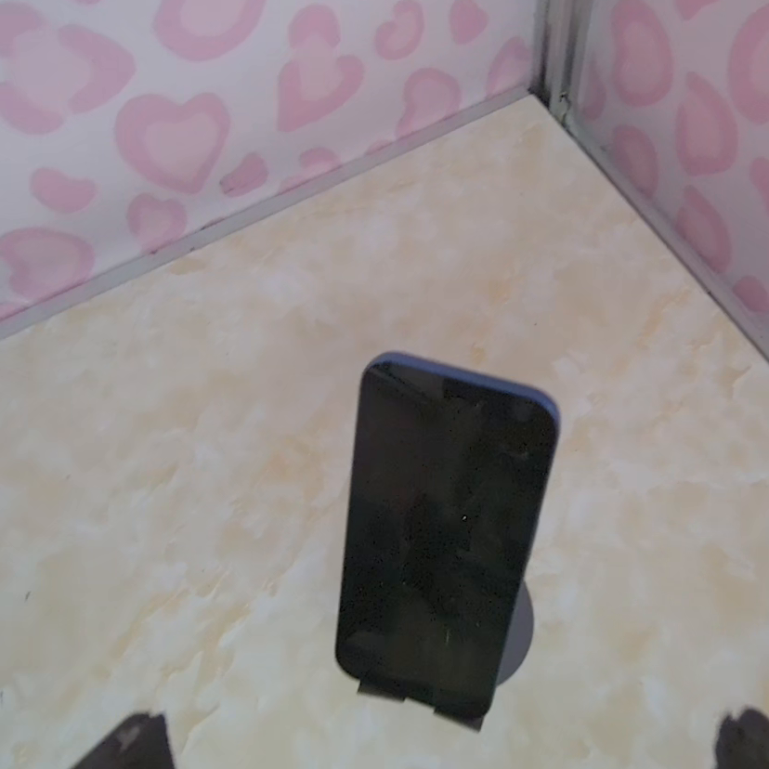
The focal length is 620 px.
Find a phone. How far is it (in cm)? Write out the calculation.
Position in the image: (453, 454)
Edge pixels: (347, 517), (527, 561)
Apparent size = √((527 − 347)² + (561 − 517)²) = 185 px
Physical size ≈ 7.0 cm
Depth = focal length × physical size / apparent size = 620 × 7.0 / 185 = 23.5 cm
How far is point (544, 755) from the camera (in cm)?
30.0
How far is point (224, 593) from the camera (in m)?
0.34
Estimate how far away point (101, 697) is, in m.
0.32
